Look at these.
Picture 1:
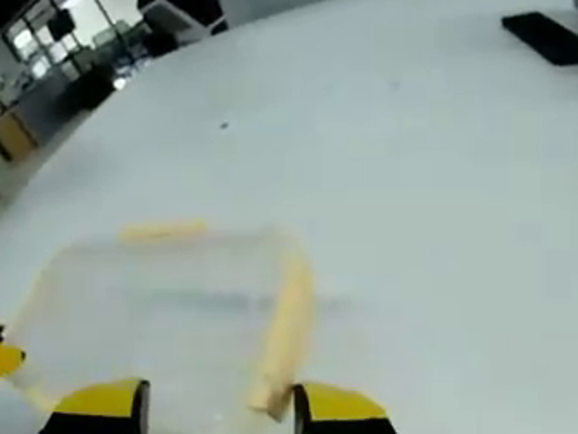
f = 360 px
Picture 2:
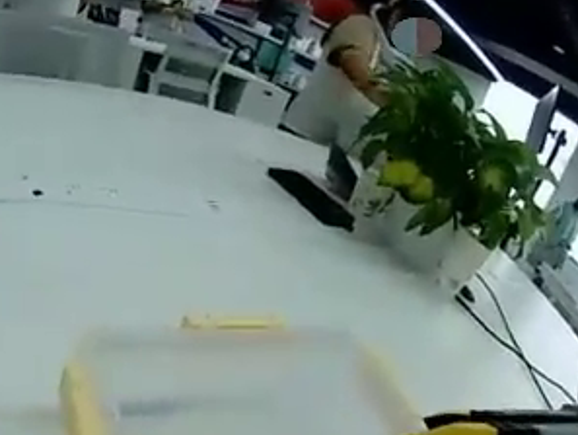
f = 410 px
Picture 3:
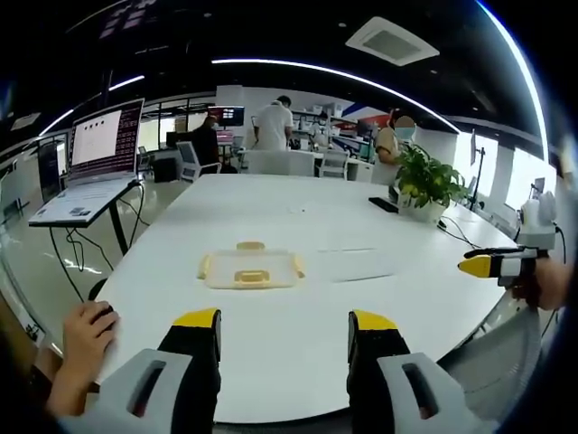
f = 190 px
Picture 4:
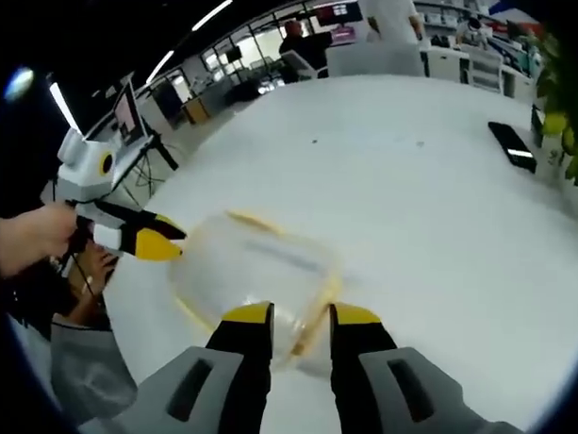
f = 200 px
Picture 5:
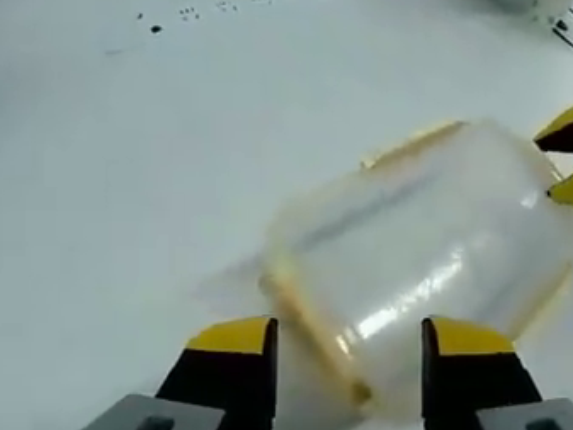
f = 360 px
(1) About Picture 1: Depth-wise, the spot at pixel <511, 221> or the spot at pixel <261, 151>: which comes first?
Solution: the spot at pixel <511, 221>
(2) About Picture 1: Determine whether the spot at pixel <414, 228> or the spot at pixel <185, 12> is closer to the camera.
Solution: the spot at pixel <414, 228>
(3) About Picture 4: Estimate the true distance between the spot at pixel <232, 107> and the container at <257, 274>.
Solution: 492 cm
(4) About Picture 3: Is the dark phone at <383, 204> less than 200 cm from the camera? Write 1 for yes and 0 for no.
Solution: 1
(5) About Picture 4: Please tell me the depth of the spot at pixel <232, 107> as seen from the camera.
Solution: 413 cm
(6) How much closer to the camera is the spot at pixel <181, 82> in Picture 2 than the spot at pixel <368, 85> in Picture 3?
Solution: 115 cm
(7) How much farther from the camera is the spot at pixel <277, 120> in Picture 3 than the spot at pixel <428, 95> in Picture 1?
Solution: 203 cm
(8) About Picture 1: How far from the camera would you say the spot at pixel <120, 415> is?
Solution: 8 cm
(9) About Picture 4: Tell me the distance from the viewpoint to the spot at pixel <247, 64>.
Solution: 386 cm
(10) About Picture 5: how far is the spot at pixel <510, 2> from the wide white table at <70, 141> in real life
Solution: 66 cm
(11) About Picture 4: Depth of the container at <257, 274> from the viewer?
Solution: 24 cm
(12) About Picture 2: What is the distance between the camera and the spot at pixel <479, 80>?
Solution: 556 cm
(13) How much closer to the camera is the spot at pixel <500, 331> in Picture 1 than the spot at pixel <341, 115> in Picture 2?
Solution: 130 cm
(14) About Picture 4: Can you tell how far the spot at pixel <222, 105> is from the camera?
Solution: 419 cm
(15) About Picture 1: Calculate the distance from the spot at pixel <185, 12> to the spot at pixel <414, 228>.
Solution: 235 cm
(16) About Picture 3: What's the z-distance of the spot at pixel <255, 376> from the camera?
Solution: 18 cm
